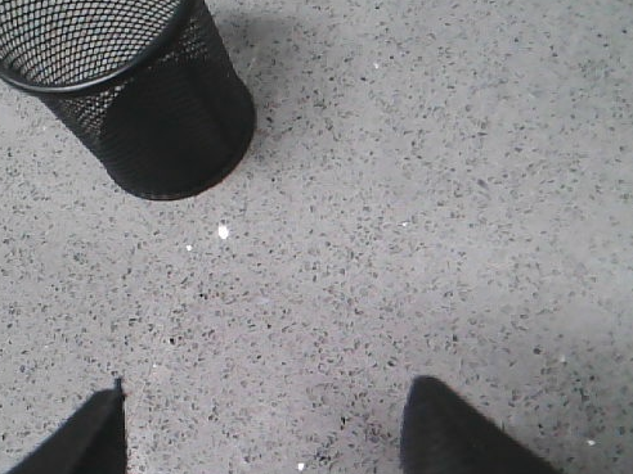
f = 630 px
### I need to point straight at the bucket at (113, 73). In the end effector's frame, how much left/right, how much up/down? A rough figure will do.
Left: 51 mm, then up: 54 mm

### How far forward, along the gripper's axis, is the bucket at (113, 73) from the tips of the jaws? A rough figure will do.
128 mm

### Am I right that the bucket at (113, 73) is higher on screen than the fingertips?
Yes

